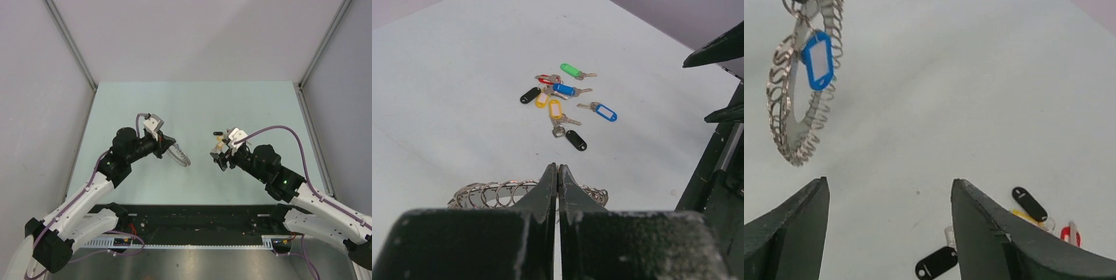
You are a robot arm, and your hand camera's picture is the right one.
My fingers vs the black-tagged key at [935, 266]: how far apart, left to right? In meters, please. Probably 0.044 m right.
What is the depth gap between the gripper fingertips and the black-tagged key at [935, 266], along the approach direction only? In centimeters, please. 6.4 cm in the pointing direction.
